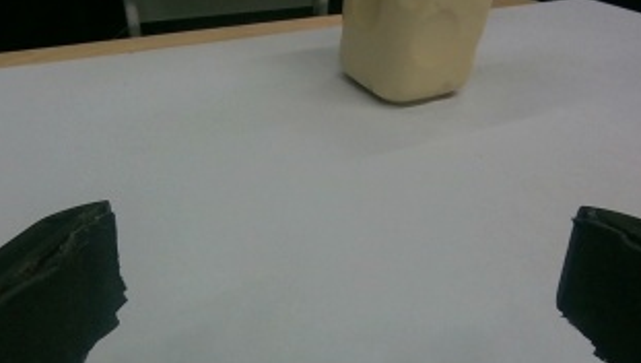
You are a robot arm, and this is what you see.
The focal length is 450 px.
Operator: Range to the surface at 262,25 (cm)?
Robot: around 51.5 centimeters
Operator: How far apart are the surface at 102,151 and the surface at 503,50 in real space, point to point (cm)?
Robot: around 37.4 centimeters
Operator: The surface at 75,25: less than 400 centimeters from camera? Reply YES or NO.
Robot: YES
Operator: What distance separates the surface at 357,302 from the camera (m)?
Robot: around 0.185 meters
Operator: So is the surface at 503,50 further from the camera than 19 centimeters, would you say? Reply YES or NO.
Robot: YES
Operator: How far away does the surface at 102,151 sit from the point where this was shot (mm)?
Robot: around 260 millimeters
